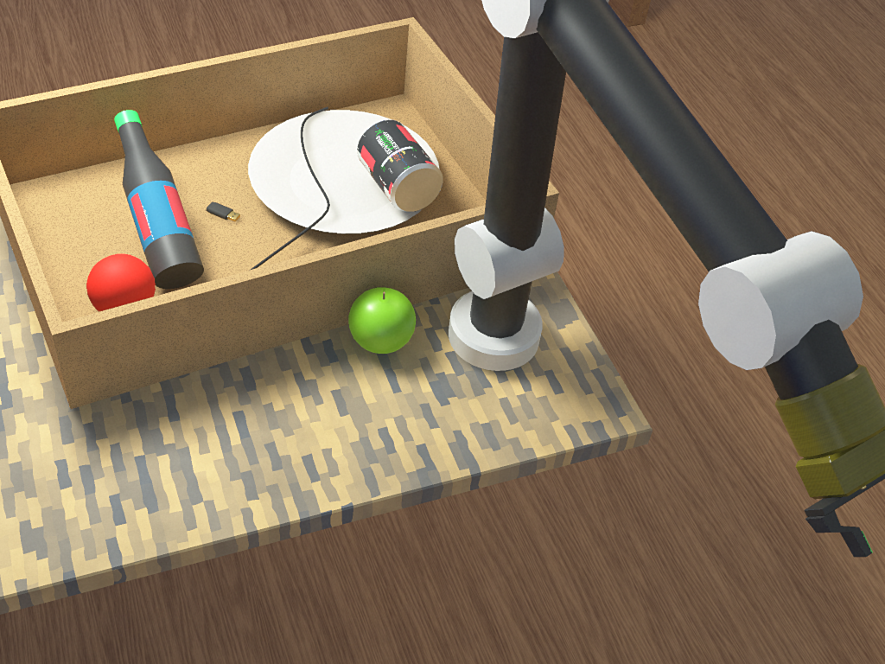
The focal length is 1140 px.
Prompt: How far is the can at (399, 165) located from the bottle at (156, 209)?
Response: 0.30m.

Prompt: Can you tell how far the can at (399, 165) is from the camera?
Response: 1.42m.

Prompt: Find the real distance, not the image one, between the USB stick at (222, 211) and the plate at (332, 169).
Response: 0.17m.

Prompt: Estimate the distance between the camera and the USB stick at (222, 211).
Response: 1.45m.

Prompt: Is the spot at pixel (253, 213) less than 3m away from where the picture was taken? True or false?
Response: True.

